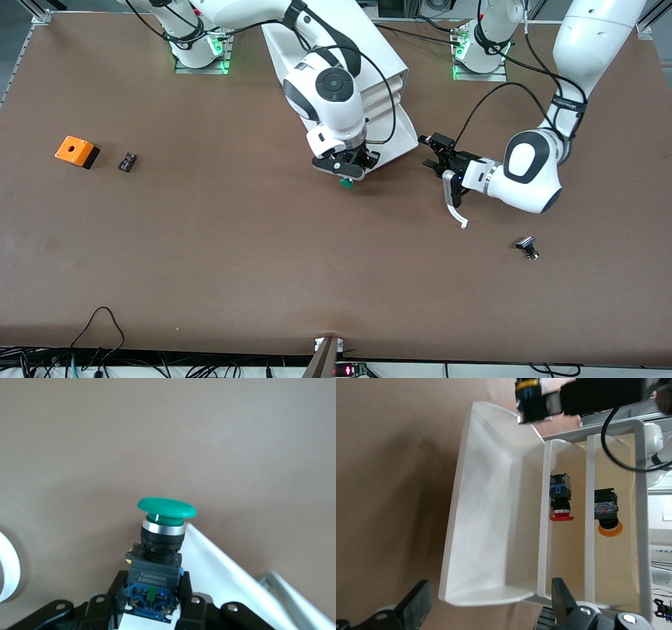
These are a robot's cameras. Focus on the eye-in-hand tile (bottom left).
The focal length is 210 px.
[INFO] depth reading for the green cap located at 166,509: 0.131 metres
[INFO] the spot at 97,412 depth: 0.318 metres
[INFO] range to the spot at 178,393: 0.297 metres
[INFO] lens-to-spot at 157,388 distance: 0.300 metres
[INFO] depth to the spot at 267,409: 0.282 metres
[INFO] Distance (the green cap located at 166,509, the spot at 89,460): 0.243 metres
[INFO] distance to the spot at 89,460 minus distance to the spot at 193,597: 0.211 metres
[INFO] the spot at 23,622 depth value: 0.096 metres
